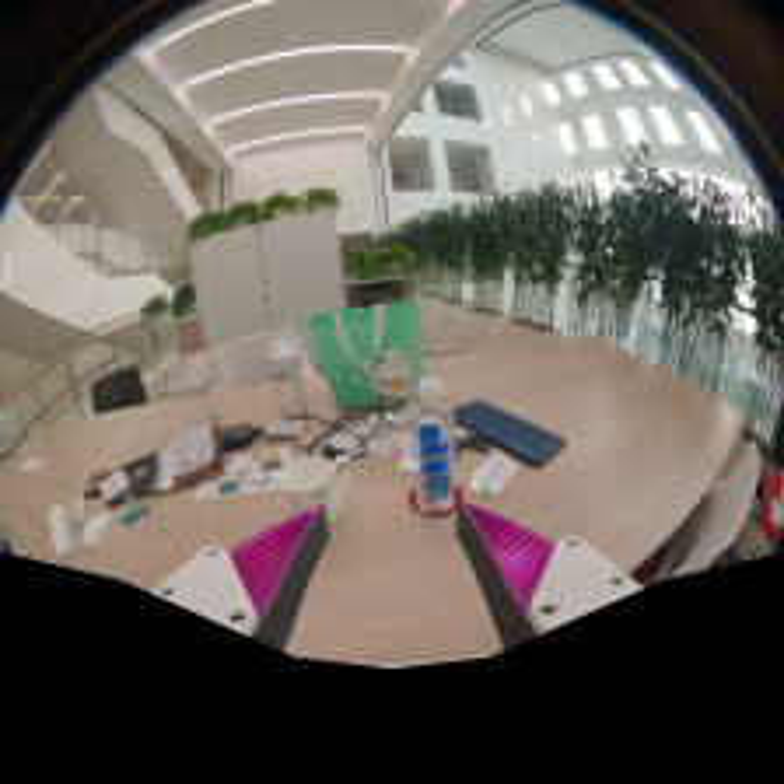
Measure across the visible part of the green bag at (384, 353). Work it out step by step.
True size ≈ 25.5 cm
Edges: (322, 362), (419, 348)
Size in the image = sqrt((419 - 322)^2 + (362 - 348)^2) = 98 px
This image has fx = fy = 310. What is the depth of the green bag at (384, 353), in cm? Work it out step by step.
Depth = focal length * true size / size in the image = 310 * 25.5 / 98 = 80.7 cm
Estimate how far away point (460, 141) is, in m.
5.210
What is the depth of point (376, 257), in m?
2.987
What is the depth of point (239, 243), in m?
2.491
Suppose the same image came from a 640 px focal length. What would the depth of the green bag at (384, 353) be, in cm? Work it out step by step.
Depth = focal length * true size / size in the image = 640 * 25.5 / 98 = 166.5 cm
